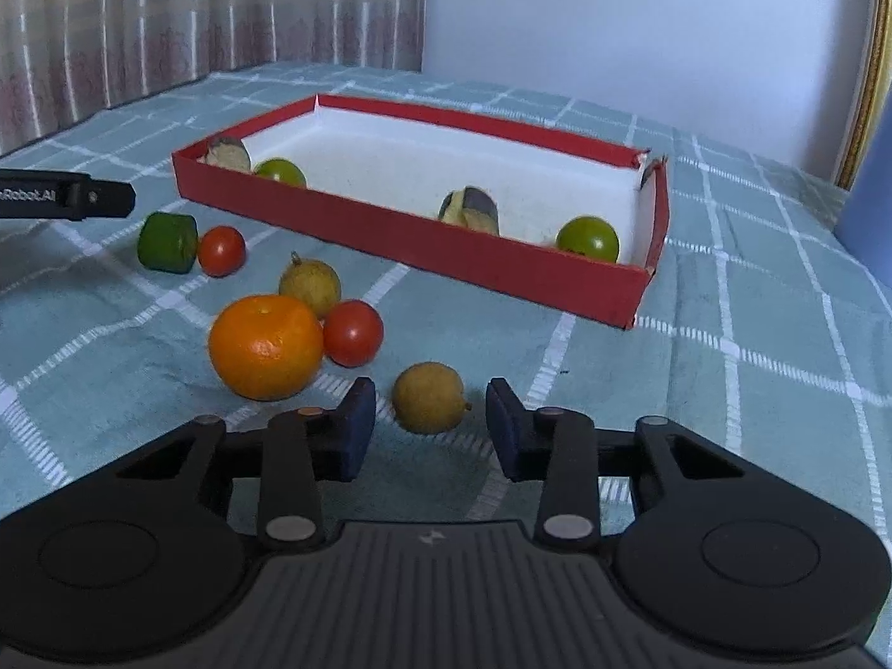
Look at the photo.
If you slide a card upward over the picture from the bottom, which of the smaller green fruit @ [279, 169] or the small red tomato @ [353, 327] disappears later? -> The smaller green fruit
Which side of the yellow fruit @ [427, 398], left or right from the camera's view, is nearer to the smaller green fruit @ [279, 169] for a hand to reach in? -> Left
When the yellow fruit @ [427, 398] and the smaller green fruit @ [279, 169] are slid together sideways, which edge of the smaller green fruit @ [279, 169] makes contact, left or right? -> Right
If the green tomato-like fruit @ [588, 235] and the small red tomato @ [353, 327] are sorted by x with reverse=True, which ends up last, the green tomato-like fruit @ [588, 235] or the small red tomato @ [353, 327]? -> The small red tomato
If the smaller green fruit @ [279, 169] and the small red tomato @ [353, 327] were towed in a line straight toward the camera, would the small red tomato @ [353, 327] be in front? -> Yes
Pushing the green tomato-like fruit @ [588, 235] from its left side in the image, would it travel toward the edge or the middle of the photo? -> The edge
